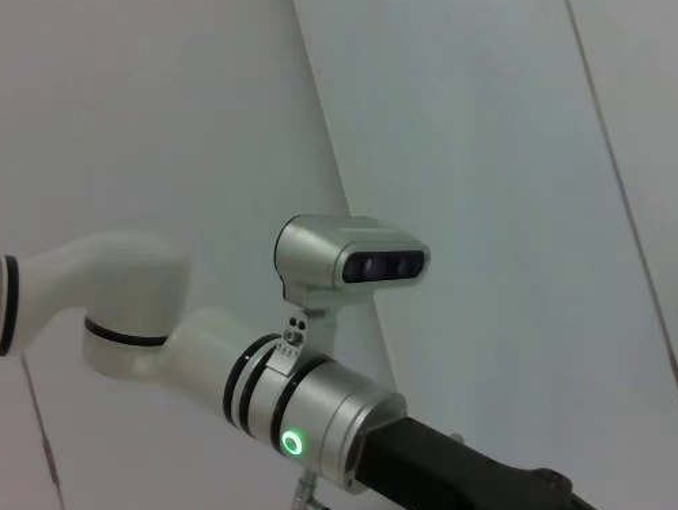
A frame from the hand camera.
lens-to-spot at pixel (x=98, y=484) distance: 778 mm
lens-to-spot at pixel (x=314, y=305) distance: 442 mm
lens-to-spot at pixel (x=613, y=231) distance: 618 mm
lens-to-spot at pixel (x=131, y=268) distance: 462 mm
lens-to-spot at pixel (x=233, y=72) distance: 883 mm
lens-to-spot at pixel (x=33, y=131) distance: 782 mm
